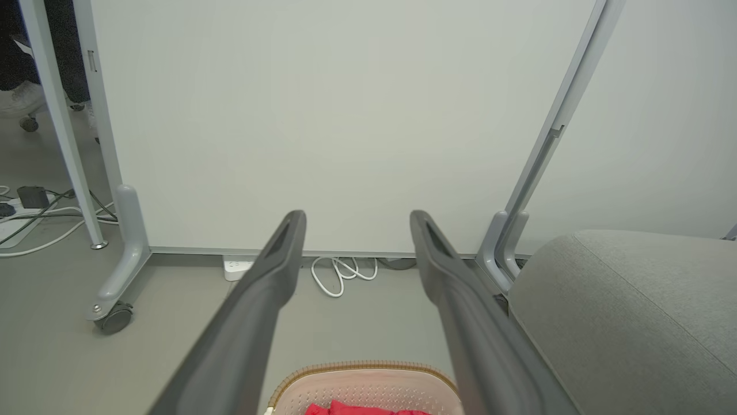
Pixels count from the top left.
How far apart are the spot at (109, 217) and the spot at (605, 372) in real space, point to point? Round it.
127 cm
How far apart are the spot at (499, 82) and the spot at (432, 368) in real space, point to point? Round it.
60 cm
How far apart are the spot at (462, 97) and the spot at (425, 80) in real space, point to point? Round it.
10 cm
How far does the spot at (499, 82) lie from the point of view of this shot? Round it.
63 cm
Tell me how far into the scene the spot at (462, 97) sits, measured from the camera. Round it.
63 cm
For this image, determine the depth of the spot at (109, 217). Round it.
85 cm
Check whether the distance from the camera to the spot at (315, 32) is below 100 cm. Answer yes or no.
yes
